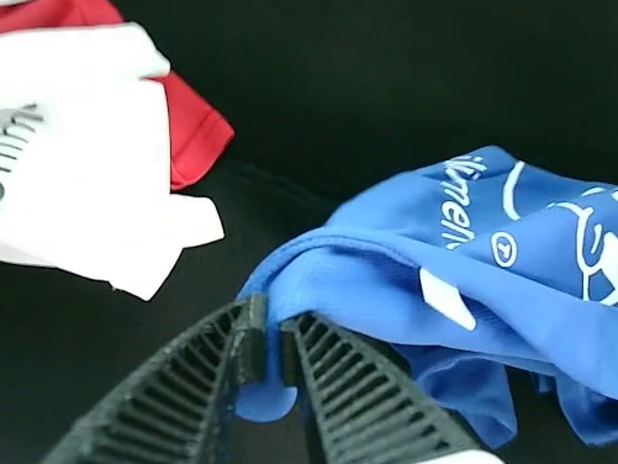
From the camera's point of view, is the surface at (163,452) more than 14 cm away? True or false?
false
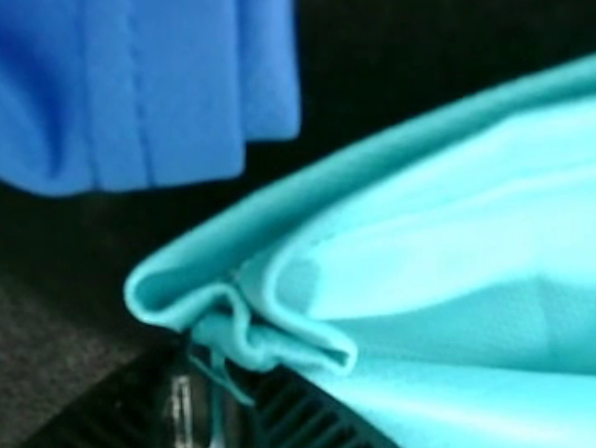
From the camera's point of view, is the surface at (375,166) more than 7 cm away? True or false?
true
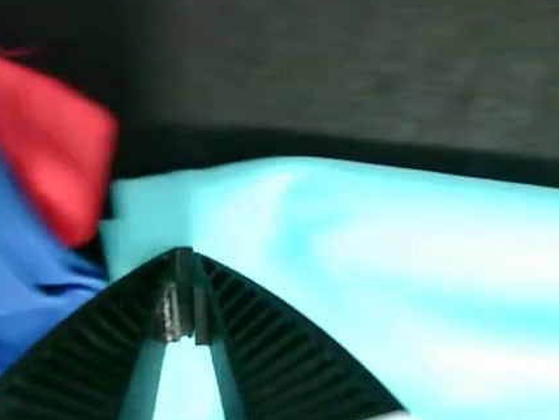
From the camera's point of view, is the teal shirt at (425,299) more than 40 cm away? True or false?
false
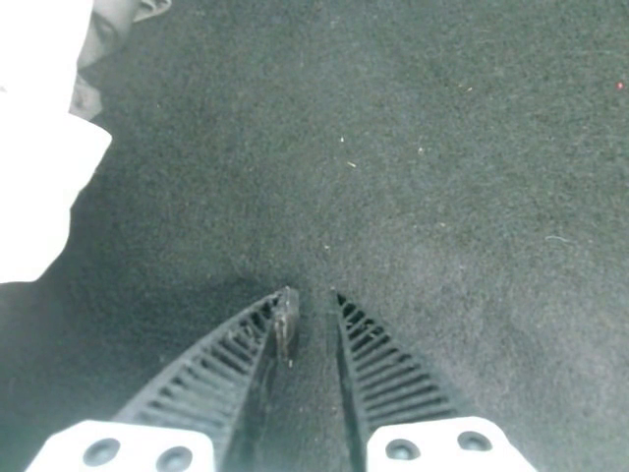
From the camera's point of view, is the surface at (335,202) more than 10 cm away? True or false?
true
